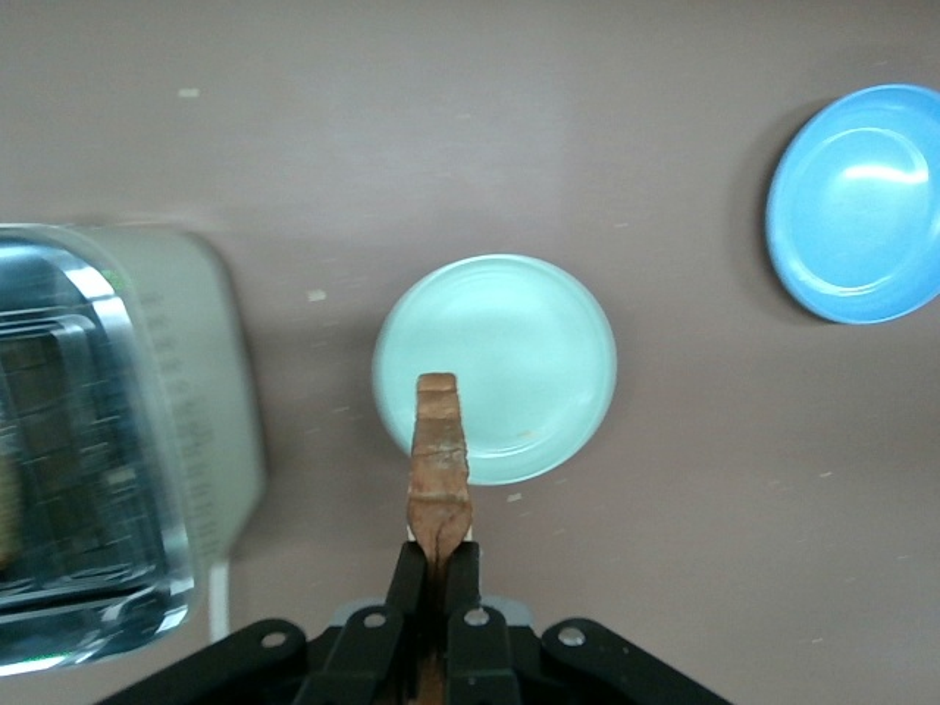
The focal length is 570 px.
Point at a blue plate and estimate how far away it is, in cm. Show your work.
Pixel: (854, 206)
Opposite edges: (853, 94), (853, 322)
Span in pixels = 322 - 94 = 228 px
Physical span ≈ 19.6 cm
Distance from the camera = focal length · physical span / span in pixels = 570 · 19.6 / 228 = 49.0 cm
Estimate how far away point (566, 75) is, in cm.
46.1
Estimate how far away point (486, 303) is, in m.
0.484
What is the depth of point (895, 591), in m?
0.603
